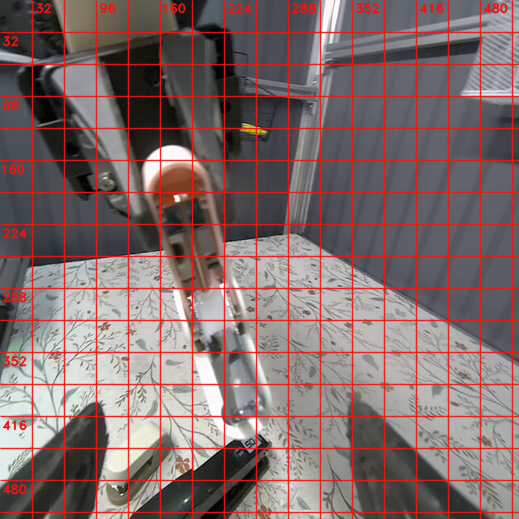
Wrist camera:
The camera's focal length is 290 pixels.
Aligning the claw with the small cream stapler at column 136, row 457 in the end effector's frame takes 81 mm left and 185 mm down.
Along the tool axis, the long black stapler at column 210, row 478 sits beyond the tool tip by 74 mm.
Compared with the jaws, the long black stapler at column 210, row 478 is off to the left.
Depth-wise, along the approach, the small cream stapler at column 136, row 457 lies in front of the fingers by 96 mm.
